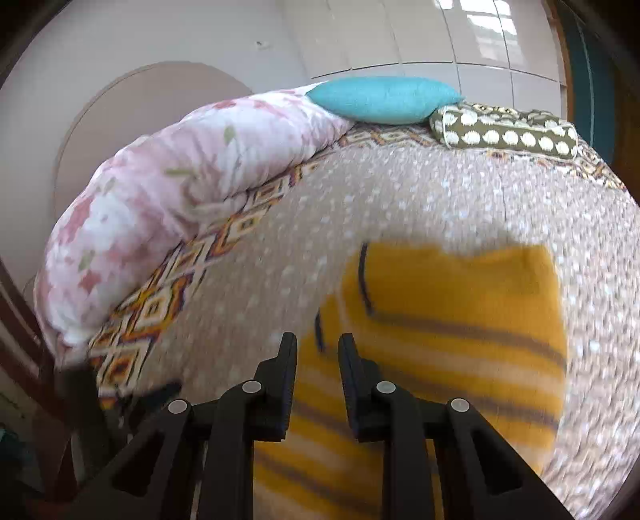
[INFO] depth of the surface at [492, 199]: 302 millimeters
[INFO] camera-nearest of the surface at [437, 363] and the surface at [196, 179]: the surface at [437, 363]
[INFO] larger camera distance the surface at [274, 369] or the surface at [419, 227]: the surface at [419, 227]
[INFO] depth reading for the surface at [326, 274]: 297 millimeters
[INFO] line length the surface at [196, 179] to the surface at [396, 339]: 444 millimeters
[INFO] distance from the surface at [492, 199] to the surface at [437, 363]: 321 millimeters
